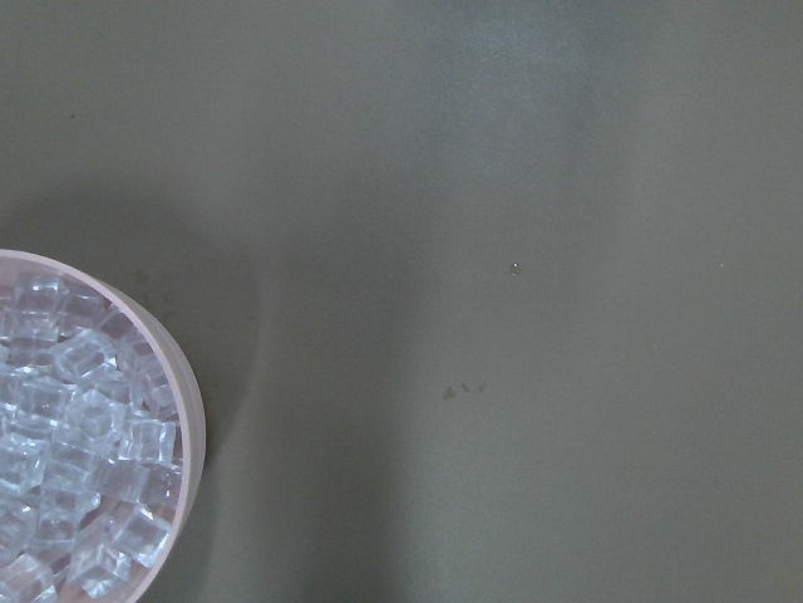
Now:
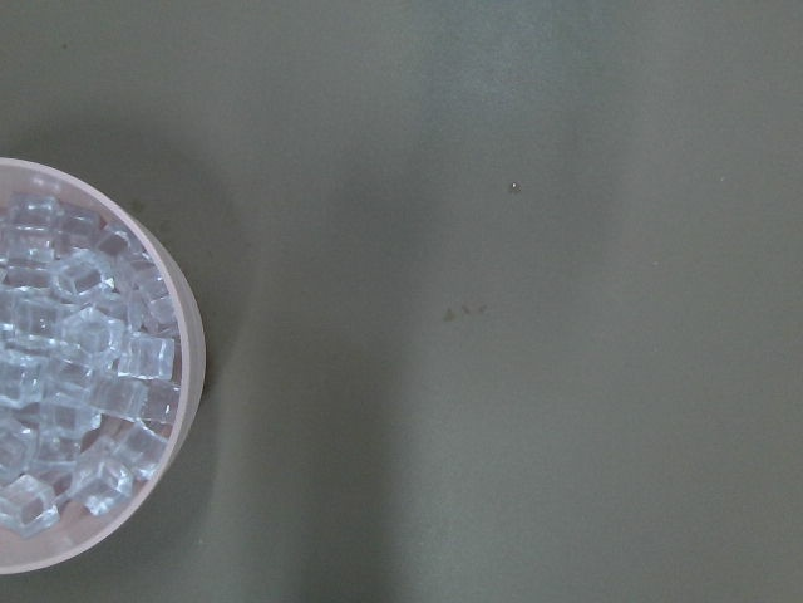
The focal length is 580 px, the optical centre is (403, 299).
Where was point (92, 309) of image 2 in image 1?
[94, 392]
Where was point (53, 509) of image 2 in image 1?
[51, 588]
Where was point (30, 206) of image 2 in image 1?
[35, 287]
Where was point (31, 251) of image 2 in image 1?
[35, 331]
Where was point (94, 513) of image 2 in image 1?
[92, 595]
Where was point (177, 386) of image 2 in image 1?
[178, 469]
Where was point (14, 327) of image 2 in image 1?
[17, 408]
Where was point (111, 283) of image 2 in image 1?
[113, 362]
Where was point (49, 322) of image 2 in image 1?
[51, 404]
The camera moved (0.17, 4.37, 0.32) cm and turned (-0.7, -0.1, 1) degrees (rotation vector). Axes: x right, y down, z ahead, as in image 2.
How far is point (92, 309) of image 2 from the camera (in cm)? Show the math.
Same point in image 1: (94, 392)
Lens distortion: small
With the camera's turn undone = (94, 392) rotated by (0.7, 0.1, -1) degrees = (97, 390)
Disparity in y = 390 - 309 = 81 px
Pixels from centre = 390 - 299 = 91 px
Depth = (focal length · move down - pixels from centre · move ahead) / disparity = (580 · 4.37 - 91 · 0.32) / 81 = (2534.6 - 29.12) / 81 = 2505.48 / 81 = 30.9 cm
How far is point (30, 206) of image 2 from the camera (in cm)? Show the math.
Same point in image 1: (35, 287)
Lens distortion: small
With the camera's turn undone = (35, 287) rotated by (0.7, 0.1, -1) degrees = (36, 286)
Disparity in y = 286 - 206 = 80 px
Pixels from centre = 286 - 299 = -13 px
Depth = (focal length · move down - pixels from centre · move ahead) / disparity = (580 · 4.37 - (-13) · 0.32) / 80 = (2534.6 - (-4.16)) / 80 = 2538.76 / 80 = 31.7 cm
